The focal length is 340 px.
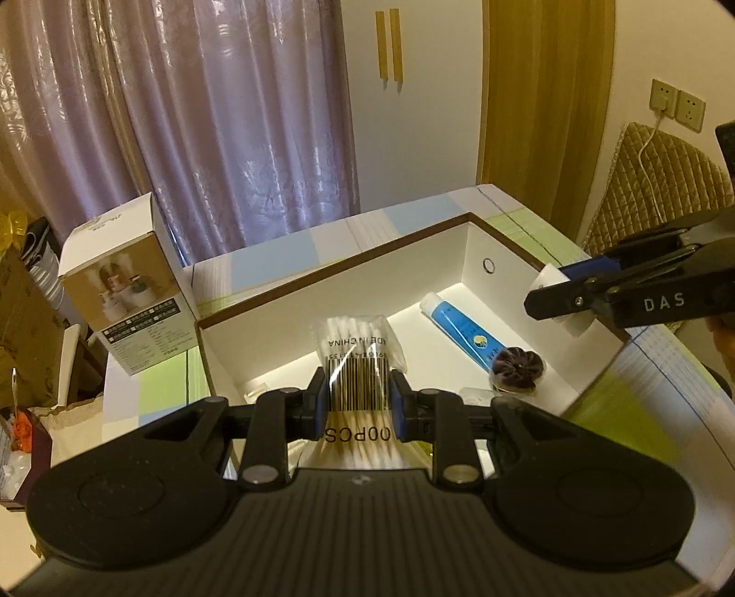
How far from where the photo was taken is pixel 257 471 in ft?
0.199

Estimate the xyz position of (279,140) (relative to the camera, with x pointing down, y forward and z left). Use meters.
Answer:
(-0.624, 1.284, 0.336)

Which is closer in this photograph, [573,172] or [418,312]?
[418,312]

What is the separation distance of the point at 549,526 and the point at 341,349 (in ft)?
0.374

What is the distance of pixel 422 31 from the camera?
0.643 metres

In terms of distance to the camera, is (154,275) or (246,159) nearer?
(154,275)

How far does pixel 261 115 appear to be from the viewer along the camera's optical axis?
118.8cm

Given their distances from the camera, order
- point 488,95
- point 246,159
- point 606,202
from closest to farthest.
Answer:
1. point 488,95
2. point 606,202
3. point 246,159

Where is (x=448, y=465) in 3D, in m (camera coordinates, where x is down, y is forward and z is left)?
(0.036, 0.063, -0.018)

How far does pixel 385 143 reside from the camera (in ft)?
3.550

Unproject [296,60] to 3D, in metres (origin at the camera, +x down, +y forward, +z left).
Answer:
(-0.886, 1.076, 0.249)

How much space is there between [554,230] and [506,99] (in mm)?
293

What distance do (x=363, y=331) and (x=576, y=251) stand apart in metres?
0.541

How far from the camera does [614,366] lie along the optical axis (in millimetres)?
353

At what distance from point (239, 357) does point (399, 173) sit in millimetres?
885

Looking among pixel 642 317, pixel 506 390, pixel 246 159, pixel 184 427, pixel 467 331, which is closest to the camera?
pixel 184 427

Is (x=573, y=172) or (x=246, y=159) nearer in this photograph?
(x=573, y=172)

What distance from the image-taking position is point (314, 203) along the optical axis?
5.043 feet

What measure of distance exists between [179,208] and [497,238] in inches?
51.73

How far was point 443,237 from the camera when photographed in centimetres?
40.3

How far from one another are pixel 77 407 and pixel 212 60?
1.236 meters

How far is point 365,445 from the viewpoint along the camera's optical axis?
128 mm

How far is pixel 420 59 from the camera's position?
0.703 metres
